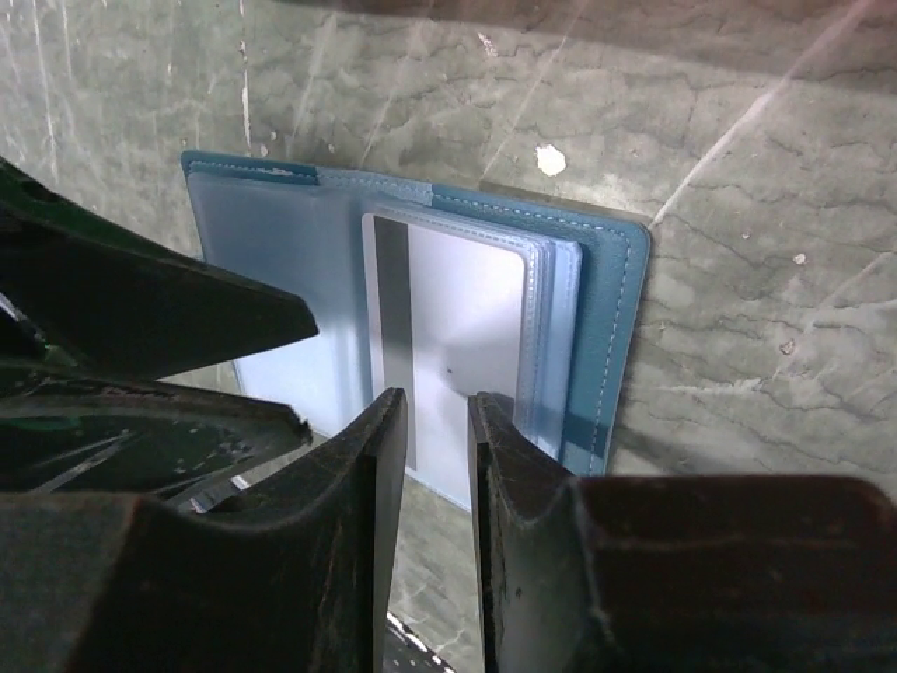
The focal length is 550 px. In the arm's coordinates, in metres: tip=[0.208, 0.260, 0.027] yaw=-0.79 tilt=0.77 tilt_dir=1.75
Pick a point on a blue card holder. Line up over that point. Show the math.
Blue card holder: pixel (614, 244)
Going straight down, the gripper lands at: (462, 385)
Offset right in the image ≈ 0.034 m
Offset up in the image ≈ 0.046 m
Image right, in the arm's axes = (cos(yaw), sin(yaw)) = (cos(-0.79), sin(-0.79)) = (0.704, -0.710)
Image up, in the arm's axes = (-sin(yaw), cos(yaw)) = (0.710, 0.704)
Move = offset right * image right + offset up * image up = 0.034 * (0.704, -0.710) + 0.046 * (0.710, 0.704) = (0.057, 0.008) m
Goal = tip + move = (0.208, 0.260) + (0.057, 0.008) = (0.265, 0.268) m
Length of the move = sqrt(0.057^2 + 0.008^2) = 0.058 m
Lined up to begin with (within 0.02 m)? 0.058 >= 0.02, so no
